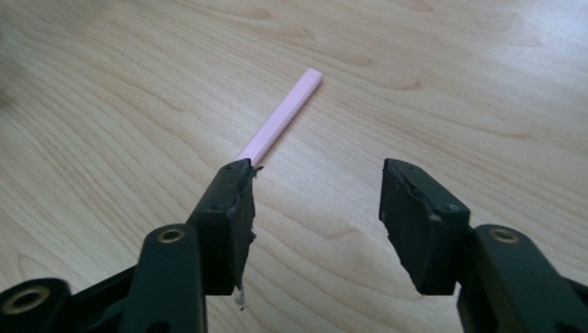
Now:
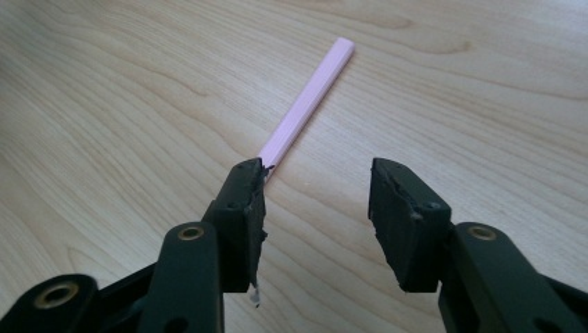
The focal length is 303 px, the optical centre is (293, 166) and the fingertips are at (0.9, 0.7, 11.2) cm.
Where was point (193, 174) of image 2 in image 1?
[162, 184]
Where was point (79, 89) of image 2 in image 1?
[52, 95]
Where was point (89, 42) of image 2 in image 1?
[68, 52]
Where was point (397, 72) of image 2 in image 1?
[358, 102]
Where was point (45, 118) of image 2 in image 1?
[10, 122]
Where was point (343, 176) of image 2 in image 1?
[306, 192]
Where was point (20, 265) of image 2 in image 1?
out of view
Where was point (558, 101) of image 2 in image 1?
[489, 136]
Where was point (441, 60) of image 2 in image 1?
[396, 95]
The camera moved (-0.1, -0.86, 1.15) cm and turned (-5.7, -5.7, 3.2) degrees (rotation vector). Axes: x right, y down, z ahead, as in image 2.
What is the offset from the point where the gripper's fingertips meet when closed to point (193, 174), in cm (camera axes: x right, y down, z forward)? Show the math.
Match in image 1: (162, 184)
Lens distortion: small
With the camera's turn undone = (162, 184) rotated by (5.7, 5.7, -3.2) degrees = (197, 160)
Parallax in y = 160 - 174 = -14 px
Pixels from centre = 160 - 166 = -6 px
Depth = (focal length × move down - pixels from centre × move ahead) / parallax = (303 × (-0.86) - (-6) × 1.15) / (-14) = (-260.58 - (-6.9)) / (-14) = -253.68 / (-14) = 18.1 cm
Right of the camera = (x - centre x) × depth / focal length = (193 - 293) × 18.1 / 303 = -6.0 cm
Down from the camera = (y - centre y) × depth / focal length = (174 - 166) × 18.1 / 303 = 0.5 cm
Offset = (right, down, depth) - fingertips = (-6.0, 0.5, 18.1) - (0.9, 0.7, 11.2) = (-6.9, -0.2, 6.9) cm
Between the fingers? no
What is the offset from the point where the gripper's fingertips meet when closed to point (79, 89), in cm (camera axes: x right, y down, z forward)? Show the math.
Match in image 1: (52, 95)
Lens distortion: small
With the camera's turn undone = (52, 95) rotated by (5.7, 5.7, -3.2) degrees = (88, 81)
Parallax in x = 88 - 79 = 9 px, too small to triangulate
Depth by eye ≈ 22.1 cm
Right of the camera ≈ -15.8 cm
Down from the camera ≈ -5.7 cm
Offset = (right, down, depth) - fingertips = (-15.8, -5.7, 22.1) - (0.9, 0.7, 11.2) = (-16.7, -6.4, 10.9) cm
Between the fingers? no
